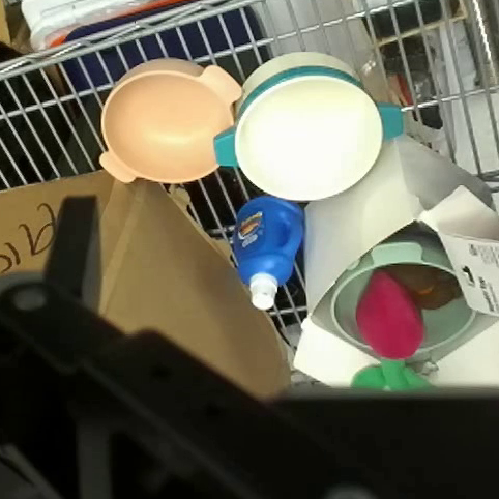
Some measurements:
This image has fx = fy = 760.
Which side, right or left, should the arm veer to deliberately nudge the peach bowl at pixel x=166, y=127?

Left.

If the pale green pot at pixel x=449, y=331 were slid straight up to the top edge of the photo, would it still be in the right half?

Yes.

